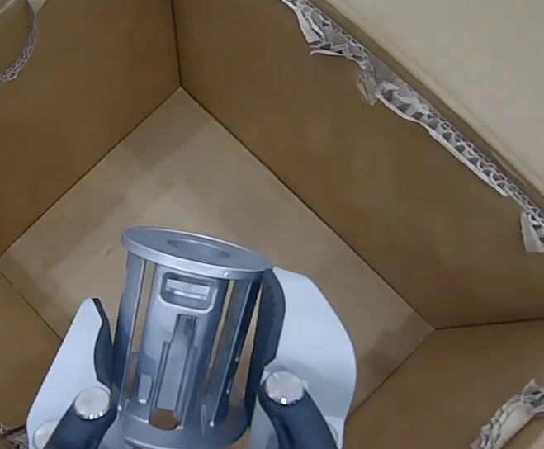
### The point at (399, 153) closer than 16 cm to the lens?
No.

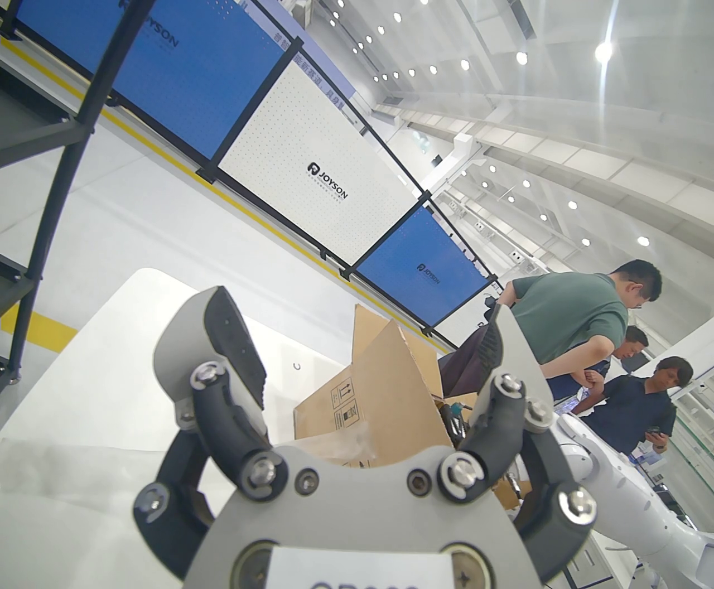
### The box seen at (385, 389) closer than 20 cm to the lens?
No.

